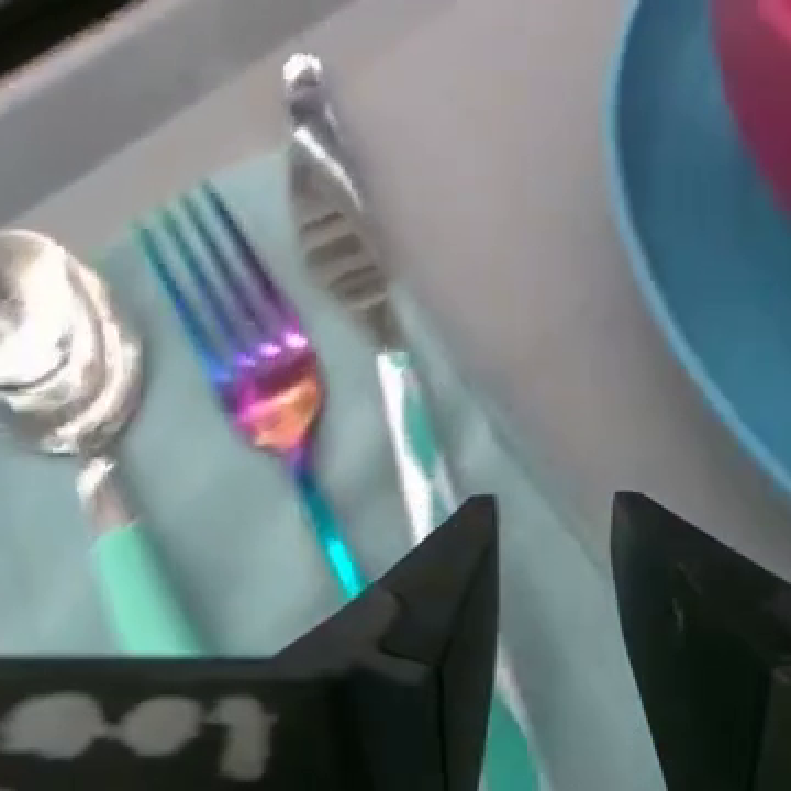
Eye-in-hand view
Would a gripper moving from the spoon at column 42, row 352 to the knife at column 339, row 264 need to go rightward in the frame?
yes
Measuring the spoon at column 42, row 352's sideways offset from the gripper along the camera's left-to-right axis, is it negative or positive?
negative
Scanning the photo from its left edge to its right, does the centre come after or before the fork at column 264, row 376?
after
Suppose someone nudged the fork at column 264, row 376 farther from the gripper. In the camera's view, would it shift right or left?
left
